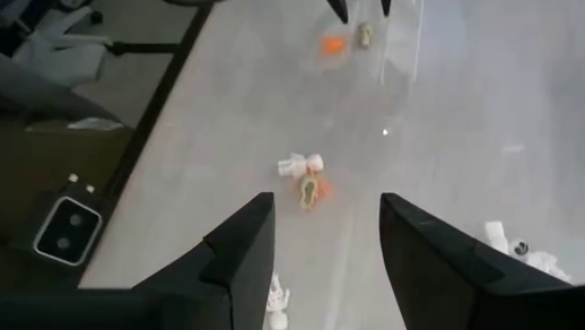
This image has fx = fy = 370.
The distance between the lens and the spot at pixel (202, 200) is 30.1 cm.
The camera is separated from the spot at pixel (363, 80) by 32.5 cm.
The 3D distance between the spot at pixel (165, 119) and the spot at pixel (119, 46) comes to 168.0 cm.
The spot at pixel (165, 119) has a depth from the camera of 35.8 cm.
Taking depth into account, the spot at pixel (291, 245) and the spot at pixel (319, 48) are 19.9 cm apart.
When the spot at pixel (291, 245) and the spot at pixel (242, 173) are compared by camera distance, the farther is the spot at pixel (242, 173).
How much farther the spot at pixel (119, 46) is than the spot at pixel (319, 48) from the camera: 142.1 cm.
